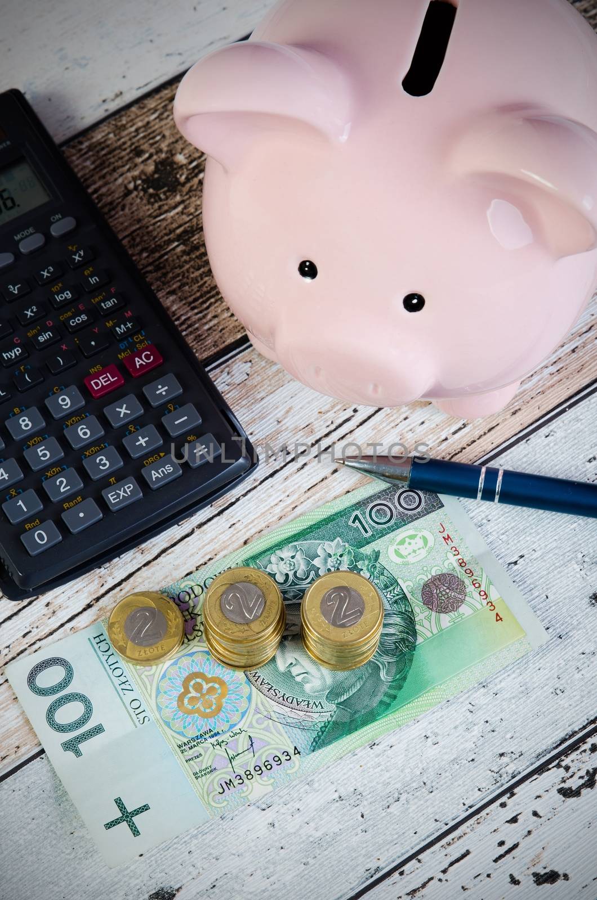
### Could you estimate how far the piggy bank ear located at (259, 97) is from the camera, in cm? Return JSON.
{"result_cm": 26.7}

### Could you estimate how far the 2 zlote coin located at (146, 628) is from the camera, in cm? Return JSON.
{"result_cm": 35.4}

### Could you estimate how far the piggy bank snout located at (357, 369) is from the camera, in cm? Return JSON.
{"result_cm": 29.4}

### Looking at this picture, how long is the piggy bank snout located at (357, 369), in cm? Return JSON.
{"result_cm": 4.0}

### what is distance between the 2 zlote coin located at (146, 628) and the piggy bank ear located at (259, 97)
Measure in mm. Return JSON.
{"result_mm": 163}

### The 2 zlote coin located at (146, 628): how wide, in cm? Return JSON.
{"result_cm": 2.2}

